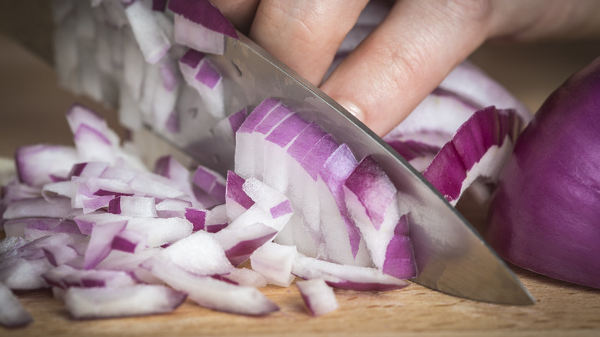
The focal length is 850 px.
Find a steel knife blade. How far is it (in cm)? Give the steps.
Pixel: (430, 210)
Edge pixels: (208, 56), (531, 302)
Size in pixels = sqrt((531 - 208)^2 + (302 - 56)^2) = 406 px
Physical size: about 9.5 cm
Distance = focal length * physical size / size in pixels = 850 * 9.5 / 406 = 19.9 cm
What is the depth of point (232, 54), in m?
0.229
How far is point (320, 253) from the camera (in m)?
0.212
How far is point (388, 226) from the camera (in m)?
0.200
